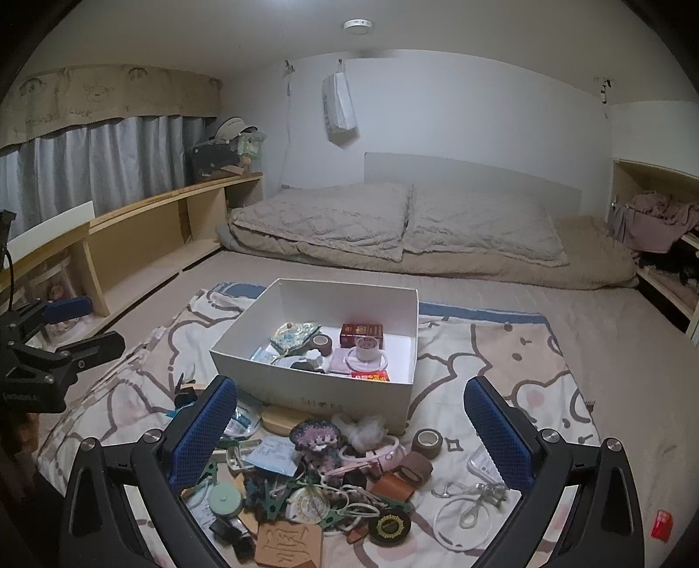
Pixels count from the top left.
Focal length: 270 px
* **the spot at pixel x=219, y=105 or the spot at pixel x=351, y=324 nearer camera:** The spot at pixel x=351, y=324.
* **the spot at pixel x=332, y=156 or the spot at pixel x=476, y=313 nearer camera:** The spot at pixel x=476, y=313.
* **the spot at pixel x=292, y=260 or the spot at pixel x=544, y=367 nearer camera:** The spot at pixel x=544, y=367.
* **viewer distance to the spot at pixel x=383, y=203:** 103.6 cm.
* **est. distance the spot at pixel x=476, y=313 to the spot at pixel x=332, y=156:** 101.3 cm.
